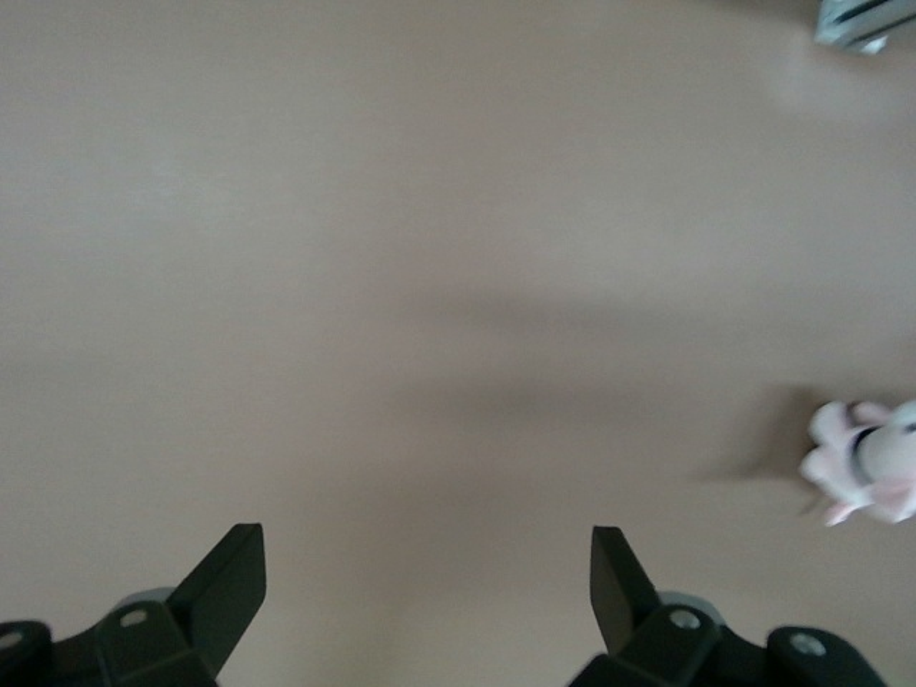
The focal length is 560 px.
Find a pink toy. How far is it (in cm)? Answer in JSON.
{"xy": [860, 464], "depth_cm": 59.1}
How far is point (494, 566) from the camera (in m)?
0.627
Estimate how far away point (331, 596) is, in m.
0.596
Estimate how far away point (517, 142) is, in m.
0.553
